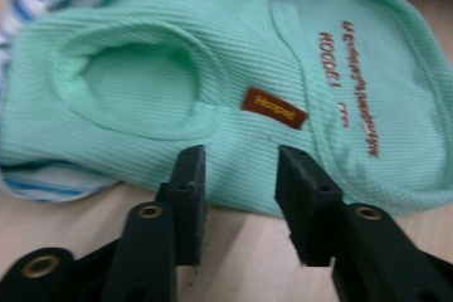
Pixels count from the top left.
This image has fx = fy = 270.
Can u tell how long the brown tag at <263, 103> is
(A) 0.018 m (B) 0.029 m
B
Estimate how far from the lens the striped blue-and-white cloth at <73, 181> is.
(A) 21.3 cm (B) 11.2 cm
B
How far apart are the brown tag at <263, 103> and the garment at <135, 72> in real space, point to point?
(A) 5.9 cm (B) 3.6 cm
A
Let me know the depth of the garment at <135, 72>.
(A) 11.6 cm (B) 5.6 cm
A
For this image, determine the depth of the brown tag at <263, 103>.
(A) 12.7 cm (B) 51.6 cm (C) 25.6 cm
A
